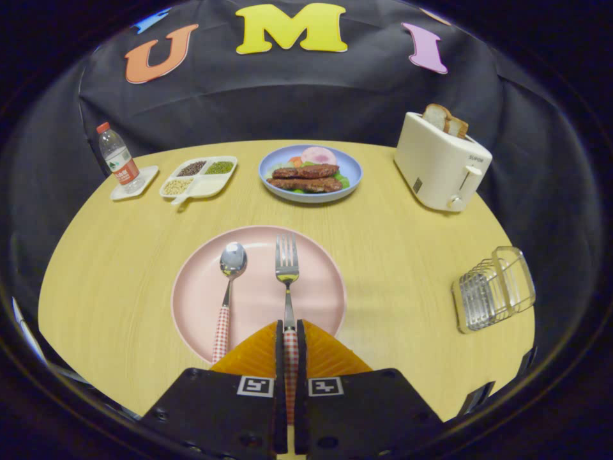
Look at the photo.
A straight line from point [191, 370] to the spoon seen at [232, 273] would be 19.6 centimetres long.
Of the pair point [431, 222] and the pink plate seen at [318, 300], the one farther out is point [431, 222].
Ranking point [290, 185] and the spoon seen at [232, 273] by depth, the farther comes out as point [290, 185].
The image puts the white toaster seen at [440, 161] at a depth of 28.4 centimetres.
